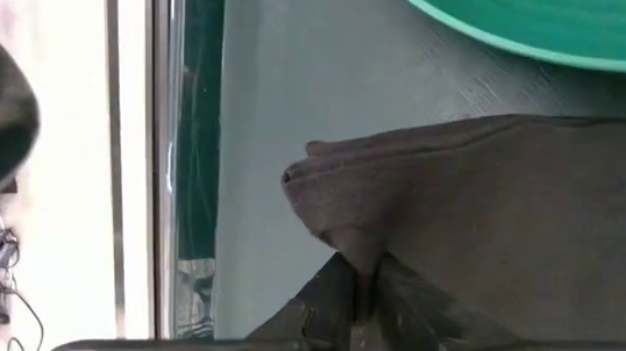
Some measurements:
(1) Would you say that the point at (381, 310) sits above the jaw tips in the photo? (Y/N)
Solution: N.
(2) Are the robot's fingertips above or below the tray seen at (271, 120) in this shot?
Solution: Below.
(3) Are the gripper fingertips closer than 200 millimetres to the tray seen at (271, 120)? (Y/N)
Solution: Y.
